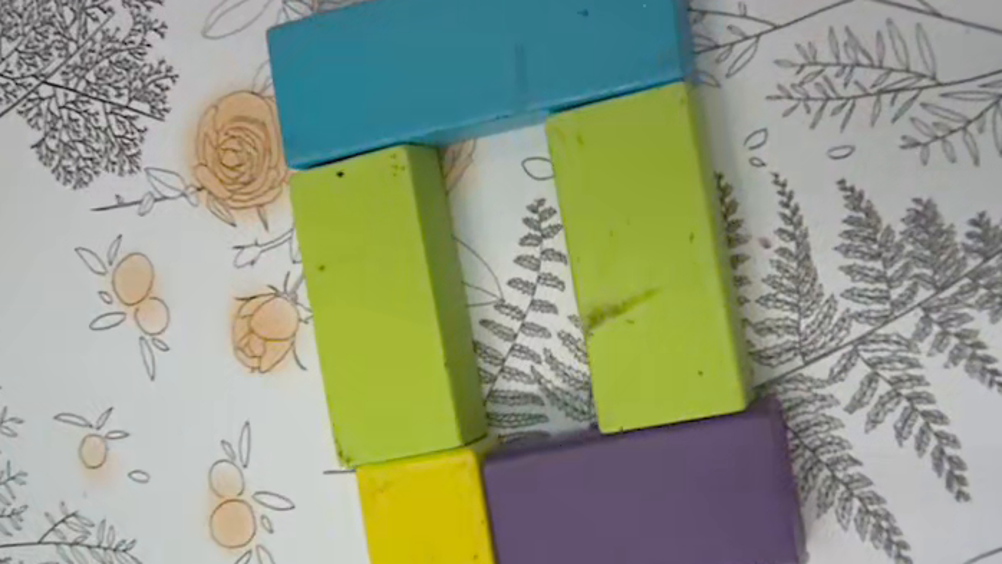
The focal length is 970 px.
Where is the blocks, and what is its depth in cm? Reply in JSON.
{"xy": [385, 302], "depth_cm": 20.1}
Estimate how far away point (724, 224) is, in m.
0.196
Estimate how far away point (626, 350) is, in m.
0.187
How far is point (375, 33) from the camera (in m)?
0.201
